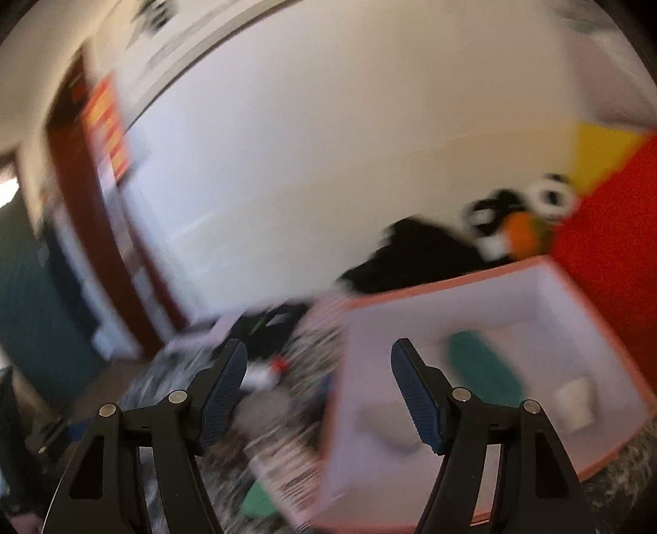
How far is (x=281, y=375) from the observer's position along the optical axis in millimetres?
523

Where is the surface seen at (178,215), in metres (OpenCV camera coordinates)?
(-0.477, -0.170, 0.839)

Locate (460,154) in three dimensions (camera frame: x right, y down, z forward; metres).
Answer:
(0.289, -0.251, 0.566)

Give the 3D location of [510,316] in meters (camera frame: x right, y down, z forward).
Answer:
(0.296, 0.076, 0.407)

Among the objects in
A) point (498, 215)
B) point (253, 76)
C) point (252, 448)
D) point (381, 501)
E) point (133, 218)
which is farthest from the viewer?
point (133, 218)

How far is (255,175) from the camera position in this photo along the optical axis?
717 mm

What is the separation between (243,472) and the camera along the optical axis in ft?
1.14

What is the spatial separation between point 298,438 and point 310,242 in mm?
500

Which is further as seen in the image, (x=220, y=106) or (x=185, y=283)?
(x=185, y=283)

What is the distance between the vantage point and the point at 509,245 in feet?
1.55

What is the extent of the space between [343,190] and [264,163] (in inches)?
8.27

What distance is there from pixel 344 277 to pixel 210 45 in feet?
2.45

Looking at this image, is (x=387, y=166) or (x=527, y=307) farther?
(x=387, y=166)

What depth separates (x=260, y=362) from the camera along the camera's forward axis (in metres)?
0.58

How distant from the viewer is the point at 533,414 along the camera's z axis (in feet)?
0.18

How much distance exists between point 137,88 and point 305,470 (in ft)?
3.60

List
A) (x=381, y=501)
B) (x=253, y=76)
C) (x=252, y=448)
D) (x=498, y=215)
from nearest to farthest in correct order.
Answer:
1. (x=381, y=501)
2. (x=252, y=448)
3. (x=498, y=215)
4. (x=253, y=76)

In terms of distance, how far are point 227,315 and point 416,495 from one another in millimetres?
765

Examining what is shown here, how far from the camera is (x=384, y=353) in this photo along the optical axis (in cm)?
47.0

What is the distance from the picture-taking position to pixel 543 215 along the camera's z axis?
16.98 inches

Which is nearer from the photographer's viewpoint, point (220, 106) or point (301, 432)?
point (301, 432)

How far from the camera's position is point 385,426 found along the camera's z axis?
351 mm

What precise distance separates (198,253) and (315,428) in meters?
0.70
